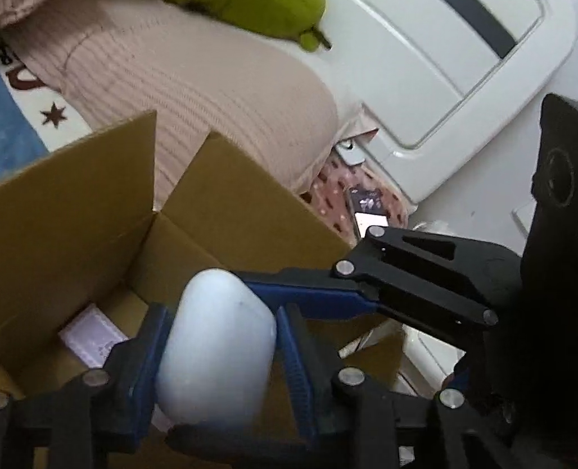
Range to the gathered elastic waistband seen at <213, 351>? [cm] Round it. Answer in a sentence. I don't see any gathered elastic waistband in this image.
At which pixel can you see the white headboard, and how far away, in cm? <423, 12>, 49 centimetres
I'd like to know which is nearer the camera: the spot at pixel <197, 435> or the spot at pixel <153, 447>. Answer in a sentence. Between the spot at pixel <197, 435> and the spot at pixel <153, 447>, the one more in the foreground is the spot at pixel <197, 435>.
Determine the additional camera distance of the spot at pixel <373, 91> over the spot at pixel <58, 414>. [cm] Round it. Answer in a sentence. The range offset of the spot at pixel <373, 91> beyond the spot at pixel <58, 414> is 54 centimetres.
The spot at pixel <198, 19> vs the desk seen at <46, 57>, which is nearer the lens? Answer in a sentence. I don't see a desk.
